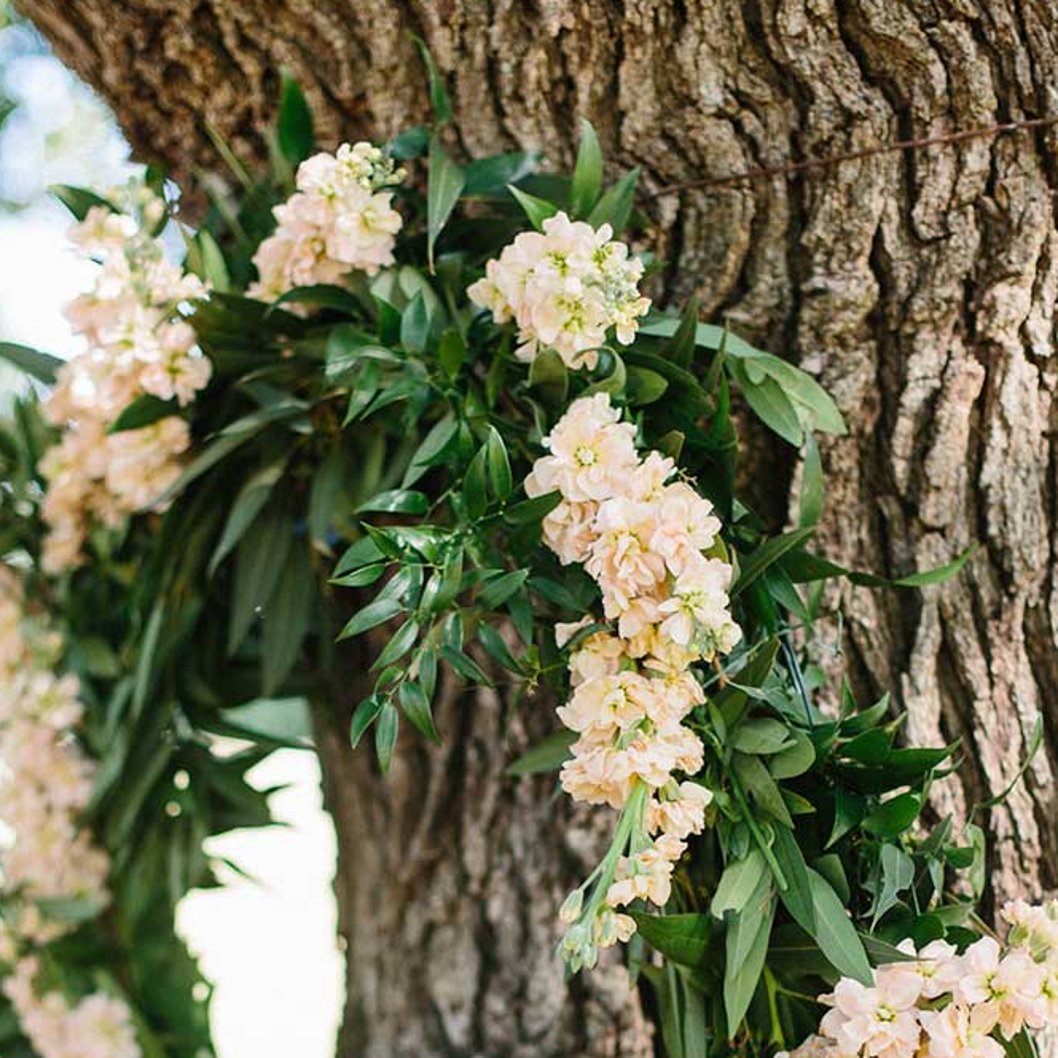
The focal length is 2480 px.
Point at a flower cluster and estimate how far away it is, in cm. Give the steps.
Position in the image: (636, 642)
Edge pixels: (601, 392), (628, 936)
Span in pixels = √((628 - 601)² + (936 - 392)²) = 545 px
Physical span ≈ 18.4 cm
Depth = focal length · physical span / span in pixels = 2480 · 18.4 / 545 = 83.7 cm
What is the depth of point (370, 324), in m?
0.96
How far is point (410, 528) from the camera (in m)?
0.88
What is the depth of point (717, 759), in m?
0.87
